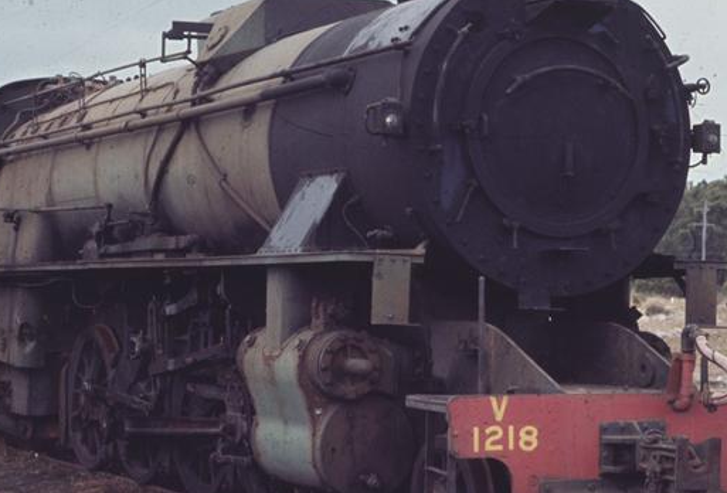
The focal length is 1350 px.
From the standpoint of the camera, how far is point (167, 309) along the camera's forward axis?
33.8 feet

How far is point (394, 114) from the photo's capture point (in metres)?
7.85

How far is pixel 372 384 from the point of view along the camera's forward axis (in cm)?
818

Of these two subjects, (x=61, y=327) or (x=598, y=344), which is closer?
(x=598, y=344)

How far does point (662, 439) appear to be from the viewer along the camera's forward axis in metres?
7.46

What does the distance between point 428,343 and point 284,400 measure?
959 millimetres

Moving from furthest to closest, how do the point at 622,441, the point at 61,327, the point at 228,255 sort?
the point at 61,327 > the point at 228,255 > the point at 622,441

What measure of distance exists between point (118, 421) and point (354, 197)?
4220 millimetres

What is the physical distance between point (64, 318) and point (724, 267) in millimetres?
6537

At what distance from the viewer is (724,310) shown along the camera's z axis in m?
45.1

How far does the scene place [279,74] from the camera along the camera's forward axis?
29.8 ft

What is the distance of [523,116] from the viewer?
26.8ft

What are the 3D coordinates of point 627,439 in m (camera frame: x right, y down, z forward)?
(1.44, 1.06, 7.47)

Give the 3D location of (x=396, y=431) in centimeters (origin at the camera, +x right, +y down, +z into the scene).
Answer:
(20, 114, 830)

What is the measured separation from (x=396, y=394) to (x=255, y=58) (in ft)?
10.3

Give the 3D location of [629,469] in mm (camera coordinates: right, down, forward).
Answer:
(1459, 1223, 7469)

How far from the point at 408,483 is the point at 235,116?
2975 mm

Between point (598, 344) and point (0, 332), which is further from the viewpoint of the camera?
point (0, 332)

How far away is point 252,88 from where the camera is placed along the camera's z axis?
9705 millimetres

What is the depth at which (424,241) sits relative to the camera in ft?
26.3

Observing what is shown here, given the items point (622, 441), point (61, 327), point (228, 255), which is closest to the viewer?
point (622, 441)

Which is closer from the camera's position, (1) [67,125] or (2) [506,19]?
(2) [506,19]

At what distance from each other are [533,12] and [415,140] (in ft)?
3.67
